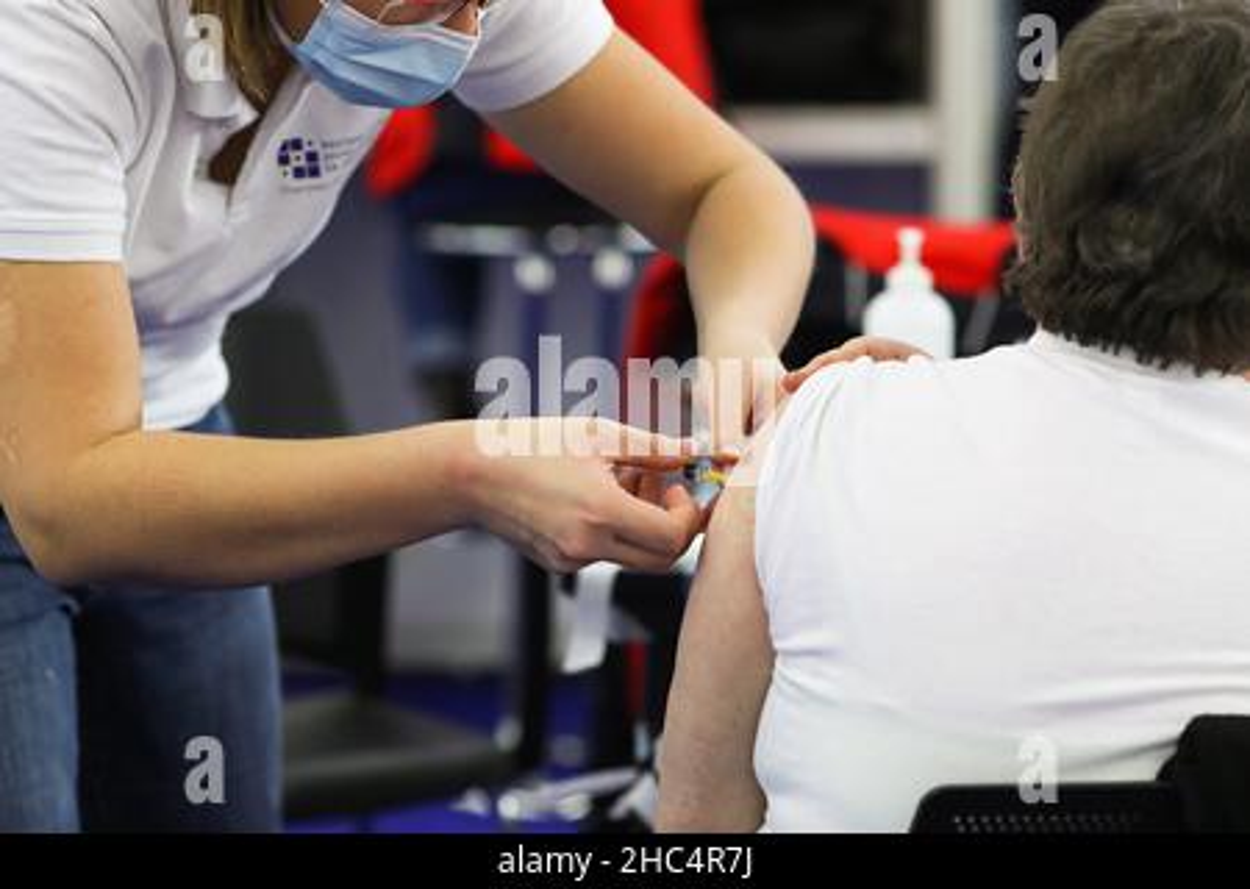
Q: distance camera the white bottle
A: 4.03 meters.
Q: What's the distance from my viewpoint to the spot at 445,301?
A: 6.44 meters.
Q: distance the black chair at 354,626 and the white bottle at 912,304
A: 1.20 meters.
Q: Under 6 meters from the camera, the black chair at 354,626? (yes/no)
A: Yes.
